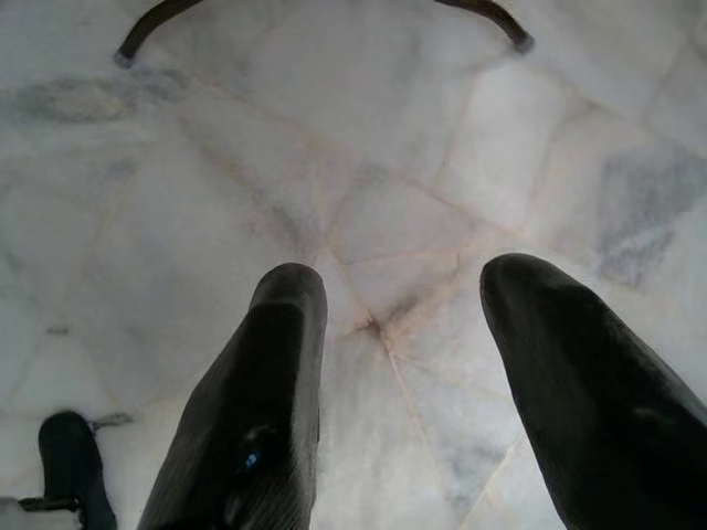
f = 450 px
What is the depth value of pixel (529, 148)? A rough figure will do.

It's about 699 mm away.

How far does the camera sit from pixel (360, 338)? A rough figure will do.

Around 659 mm.

Can you tell how far pixel (202, 109) is from the camera? A rough figure will do.

About 690 mm from the camera.

Which is farther from the spot the photo was taken from, pixel (663, 46) or pixel (430, 468)?

That would be pixel (663, 46).

What is the depth value of pixel (2, 52)? A rough figure will do.

Roughly 702 mm from the viewpoint.

What's the distance to pixel (488, 89) from the camera position? A rough figure will do.

Pixel (488, 89) sits about 709 mm away.

